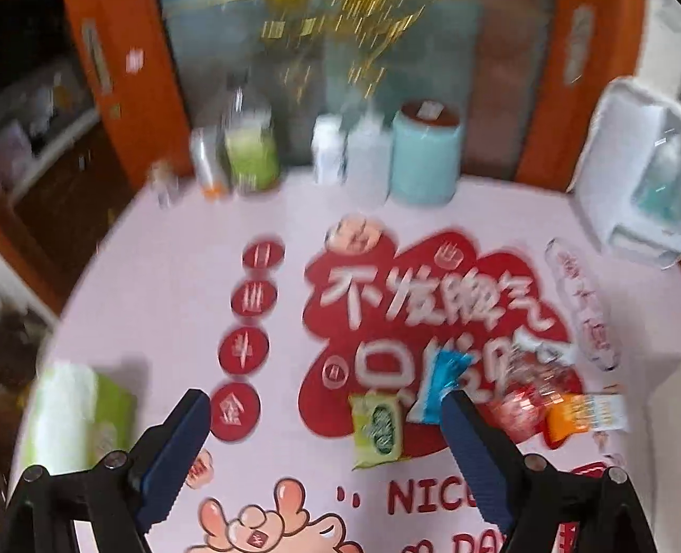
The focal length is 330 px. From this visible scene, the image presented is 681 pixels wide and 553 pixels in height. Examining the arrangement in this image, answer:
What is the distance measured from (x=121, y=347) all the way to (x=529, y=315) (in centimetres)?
49.7

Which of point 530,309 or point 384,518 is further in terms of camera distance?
point 530,309

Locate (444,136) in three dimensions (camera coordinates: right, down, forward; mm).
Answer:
(139, -188, 389)

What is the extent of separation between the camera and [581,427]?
0.779 feet

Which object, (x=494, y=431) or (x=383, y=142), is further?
(x=383, y=142)

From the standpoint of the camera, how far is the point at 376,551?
197 mm

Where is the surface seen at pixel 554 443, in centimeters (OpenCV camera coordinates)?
(22.5, 16.3, 24.7)

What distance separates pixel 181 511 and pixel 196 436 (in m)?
0.220

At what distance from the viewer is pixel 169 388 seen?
29.2cm

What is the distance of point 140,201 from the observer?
1.678ft

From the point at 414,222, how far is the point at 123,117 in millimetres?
552

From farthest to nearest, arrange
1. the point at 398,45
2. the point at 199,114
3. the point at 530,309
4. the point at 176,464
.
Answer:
the point at 199,114, the point at 398,45, the point at 530,309, the point at 176,464

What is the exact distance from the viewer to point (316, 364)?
0.313 metres

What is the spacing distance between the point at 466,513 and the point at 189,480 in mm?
255

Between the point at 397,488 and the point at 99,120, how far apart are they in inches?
67.08

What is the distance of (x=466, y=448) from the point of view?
0.282 ft

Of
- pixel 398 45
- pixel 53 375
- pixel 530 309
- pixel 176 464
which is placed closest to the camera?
pixel 176 464

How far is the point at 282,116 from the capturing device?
0.494 m

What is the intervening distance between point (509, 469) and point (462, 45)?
550 mm

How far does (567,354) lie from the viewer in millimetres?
300

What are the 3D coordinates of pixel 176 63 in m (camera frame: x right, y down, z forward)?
(-0.257, -0.359, 0.398)

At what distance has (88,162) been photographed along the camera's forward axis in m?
1.050

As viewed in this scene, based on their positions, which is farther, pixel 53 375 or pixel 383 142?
pixel 383 142
